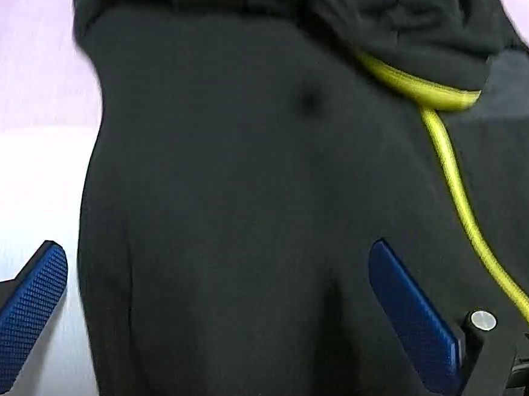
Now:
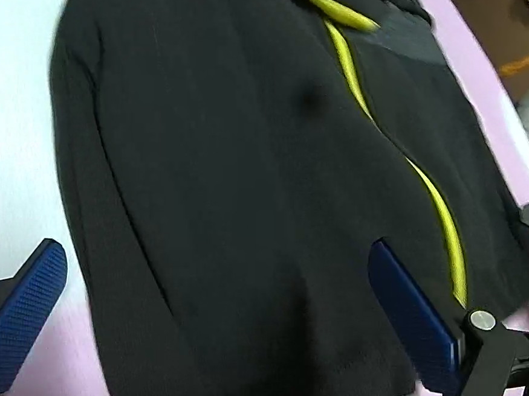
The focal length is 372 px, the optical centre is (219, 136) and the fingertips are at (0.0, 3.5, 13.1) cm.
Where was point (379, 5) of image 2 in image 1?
[479, 68]
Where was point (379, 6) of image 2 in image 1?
[480, 69]
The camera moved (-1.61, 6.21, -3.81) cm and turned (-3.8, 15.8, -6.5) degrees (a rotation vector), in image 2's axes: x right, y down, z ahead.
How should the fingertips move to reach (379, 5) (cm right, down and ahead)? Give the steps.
Match in image 1: (479, 68)
Lens distortion: too large to triangulate
Estimated depth ≈ 25.4 cm
Right of the camera ≈ 12.3 cm
Down from the camera ≈ -10.1 cm
Offset = (right, down, depth) − fingertips = (12.3, -10.1, 25.4) − (0.0, 3.5, 13.1) = (12.3, -13.6, 12.3) cm
Between the fingers? no
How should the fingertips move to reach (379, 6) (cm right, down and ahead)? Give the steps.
Match in image 1: (480, 69)
Lens distortion: too large to triangulate
Estimated depth ≈ 25.5 cm
Right of the camera ≈ 12.4 cm
Down from the camera ≈ -10.0 cm
Offset = (right, down, depth) − fingertips = (12.4, -10.0, 25.5) − (0.0, 3.5, 13.1) = (12.4, -13.5, 12.4) cm
Between the fingers? no
